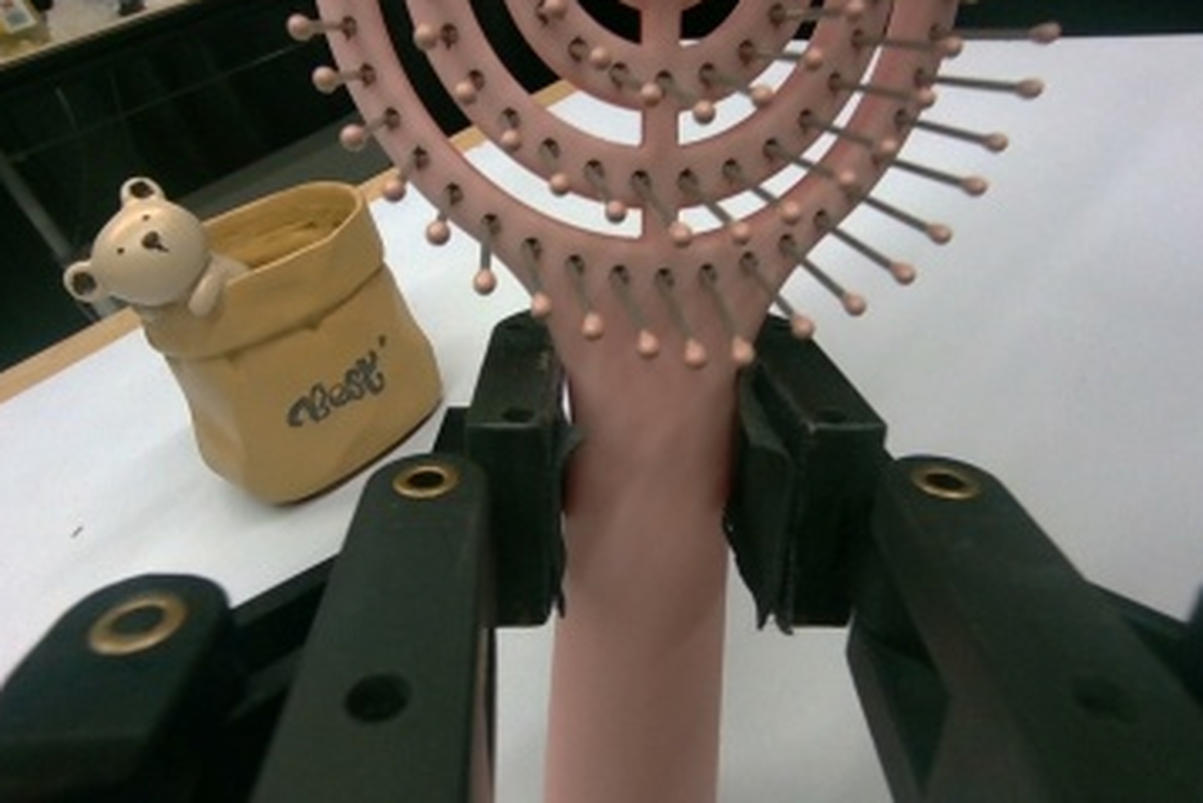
The small tan pouch-shaped pot at (307, 367), when compared with the pink hairbrush in the photo, sits on the left.
Distance to the camera of the small tan pouch-shaped pot at (307, 367), compared with the pink hairbrush: farther.
